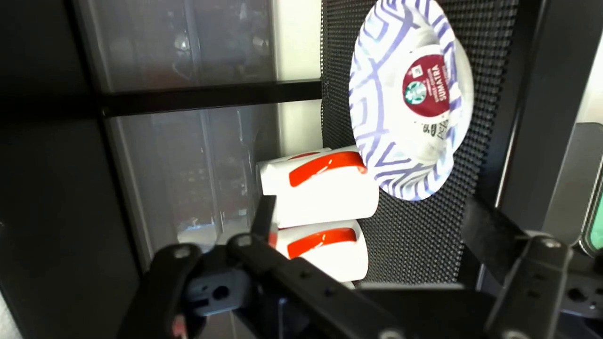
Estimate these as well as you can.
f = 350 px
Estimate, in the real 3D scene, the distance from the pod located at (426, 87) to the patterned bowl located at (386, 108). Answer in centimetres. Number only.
7.8
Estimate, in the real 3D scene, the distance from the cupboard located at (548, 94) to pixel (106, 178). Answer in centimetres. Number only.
43.0
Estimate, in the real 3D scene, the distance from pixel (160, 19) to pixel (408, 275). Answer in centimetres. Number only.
39.7
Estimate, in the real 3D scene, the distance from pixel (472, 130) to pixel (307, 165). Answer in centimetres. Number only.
15.9
